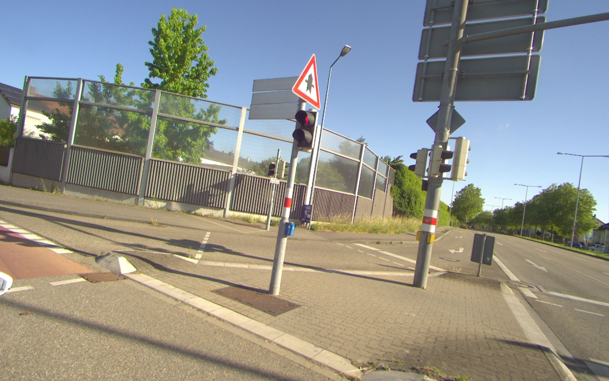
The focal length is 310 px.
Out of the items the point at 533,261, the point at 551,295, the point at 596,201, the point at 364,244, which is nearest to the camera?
the point at 551,295

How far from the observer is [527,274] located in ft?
37.7

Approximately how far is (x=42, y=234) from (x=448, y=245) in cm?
1990

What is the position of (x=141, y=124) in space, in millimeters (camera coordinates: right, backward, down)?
(-8421, -16035, -3648)

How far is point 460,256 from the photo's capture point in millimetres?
14544

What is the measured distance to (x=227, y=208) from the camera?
49.9 ft

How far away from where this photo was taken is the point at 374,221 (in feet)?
62.3

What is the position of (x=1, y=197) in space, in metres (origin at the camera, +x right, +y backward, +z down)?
(-11.84, -12.15, -0.07)

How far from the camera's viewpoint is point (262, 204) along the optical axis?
15.7 metres

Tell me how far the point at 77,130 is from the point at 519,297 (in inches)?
732

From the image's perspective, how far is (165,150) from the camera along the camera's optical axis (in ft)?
54.6

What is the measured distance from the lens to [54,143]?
50.5 feet

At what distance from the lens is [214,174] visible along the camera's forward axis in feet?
49.4

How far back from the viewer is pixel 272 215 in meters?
15.9

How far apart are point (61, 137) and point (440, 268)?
18.0 m

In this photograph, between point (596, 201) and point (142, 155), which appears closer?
point (142, 155)

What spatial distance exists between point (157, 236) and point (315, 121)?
6732 mm

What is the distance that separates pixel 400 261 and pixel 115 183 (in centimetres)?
1309

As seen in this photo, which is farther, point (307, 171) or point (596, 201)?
point (596, 201)

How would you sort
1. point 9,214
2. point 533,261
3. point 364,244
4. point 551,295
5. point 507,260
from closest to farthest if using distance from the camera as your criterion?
1. point 551,295
2. point 9,214
3. point 364,244
4. point 507,260
5. point 533,261

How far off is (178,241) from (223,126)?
25.9 ft

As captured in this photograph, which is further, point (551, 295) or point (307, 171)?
point (307, 171)

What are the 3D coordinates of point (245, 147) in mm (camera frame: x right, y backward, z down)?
(-2999, -15472, -2447)
